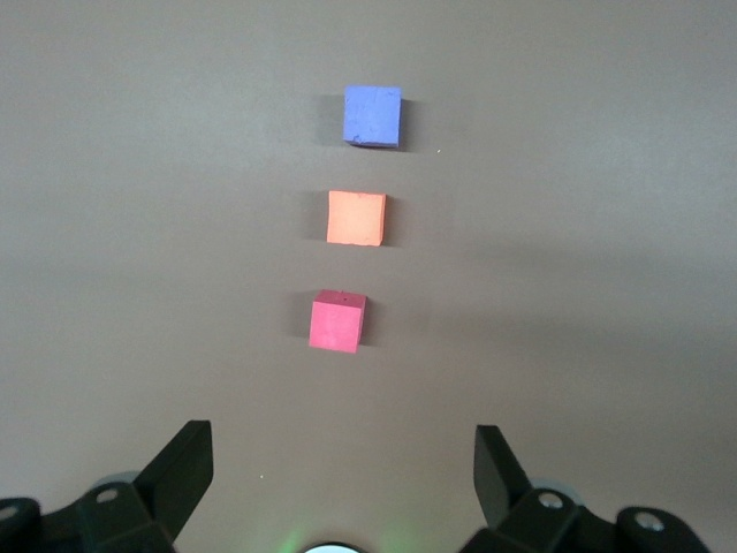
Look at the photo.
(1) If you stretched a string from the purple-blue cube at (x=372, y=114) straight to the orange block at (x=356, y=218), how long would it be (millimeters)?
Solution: That's roughly 115 millimeters.
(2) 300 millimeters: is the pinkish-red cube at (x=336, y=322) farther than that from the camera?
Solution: yes
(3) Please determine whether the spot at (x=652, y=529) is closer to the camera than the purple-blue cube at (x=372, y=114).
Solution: yes
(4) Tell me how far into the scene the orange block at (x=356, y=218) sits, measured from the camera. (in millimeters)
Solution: It's about 515 millimeters away.
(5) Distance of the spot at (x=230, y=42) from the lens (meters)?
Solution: It's about 0.537 meters away.
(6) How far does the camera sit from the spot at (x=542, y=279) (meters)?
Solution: Maybe 0.574 meters.
